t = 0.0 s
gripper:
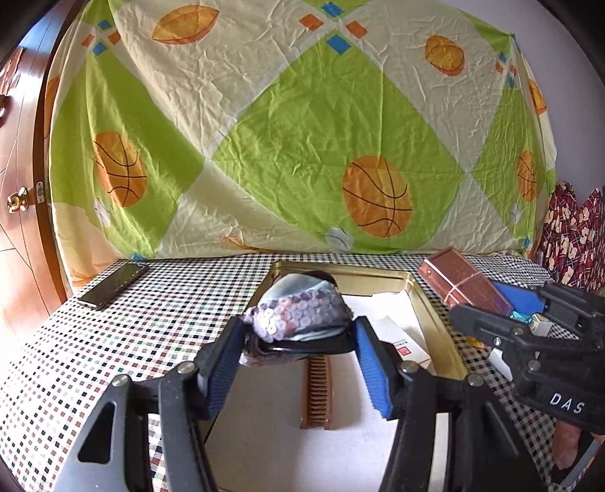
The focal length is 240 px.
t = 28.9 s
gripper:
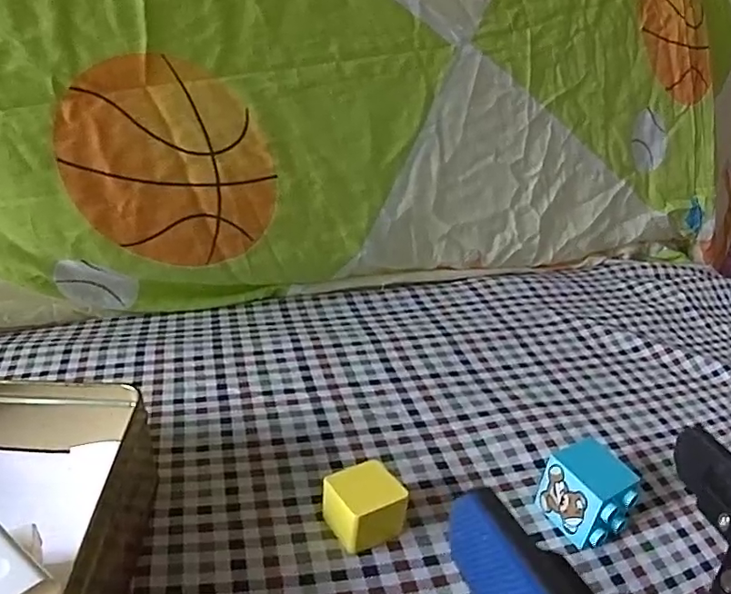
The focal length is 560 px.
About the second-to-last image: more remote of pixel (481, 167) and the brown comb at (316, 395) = pixel (481, 167)
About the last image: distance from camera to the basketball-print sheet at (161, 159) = 14.0 inches
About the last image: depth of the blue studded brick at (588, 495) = 8.9 inches
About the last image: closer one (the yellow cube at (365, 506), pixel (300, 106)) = the yellow cube at (365, 506)
